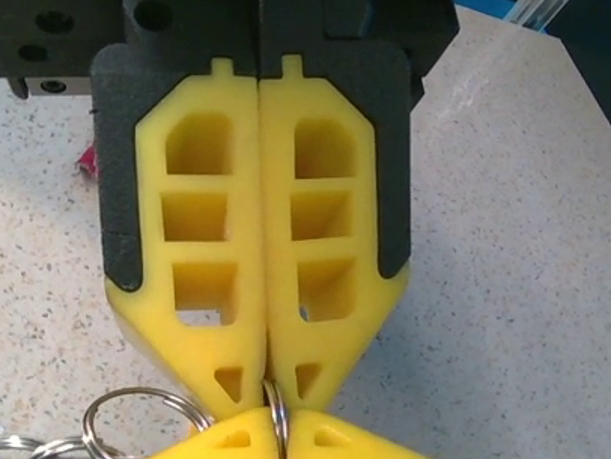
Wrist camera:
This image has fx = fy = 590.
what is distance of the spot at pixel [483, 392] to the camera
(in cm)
39.5

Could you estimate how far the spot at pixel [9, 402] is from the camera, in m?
0.271

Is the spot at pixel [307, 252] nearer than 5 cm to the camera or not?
no

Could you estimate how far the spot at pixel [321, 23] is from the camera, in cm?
10.0

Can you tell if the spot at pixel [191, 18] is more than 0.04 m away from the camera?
yes

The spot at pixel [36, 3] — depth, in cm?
10.0

